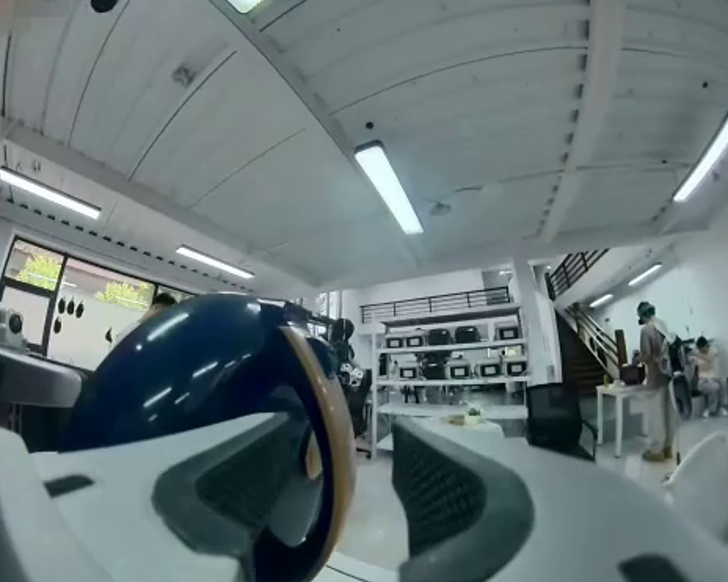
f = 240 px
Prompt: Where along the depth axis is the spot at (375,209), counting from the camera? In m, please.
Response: Looks like 2.54m.

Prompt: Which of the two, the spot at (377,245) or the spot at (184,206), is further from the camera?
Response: The spot at (377,245) is further away.

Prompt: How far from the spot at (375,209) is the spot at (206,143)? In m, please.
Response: About 1.75m apart.

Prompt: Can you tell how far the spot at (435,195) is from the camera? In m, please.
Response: Its depth is about 2.35m.

